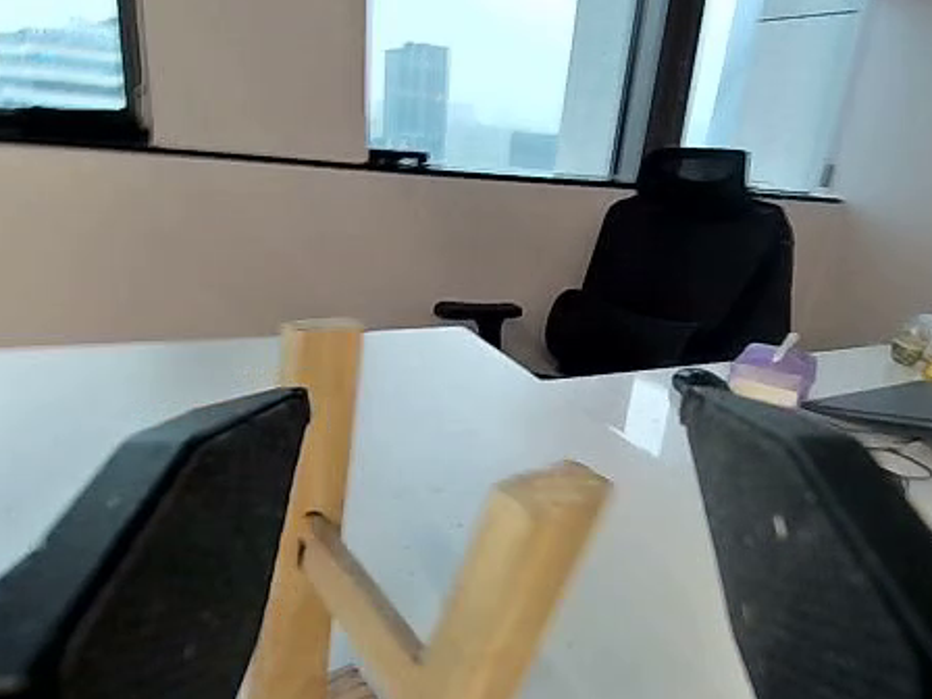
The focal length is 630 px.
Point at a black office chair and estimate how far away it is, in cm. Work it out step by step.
Location: (679, 283)
Edge pixels: (589, 266), (794, 243)
Span in pixels = sqrt((794 - 589)^2 + (266 - 243)^2) = 206 px
Physical span ≈ 51.0 cm
Depth = focal length * physical span / span in pixels = 630 * 51.0 / 206 = 156.0 cm
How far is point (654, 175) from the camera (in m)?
1.647
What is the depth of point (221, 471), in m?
0.074
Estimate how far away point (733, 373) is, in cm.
89.7
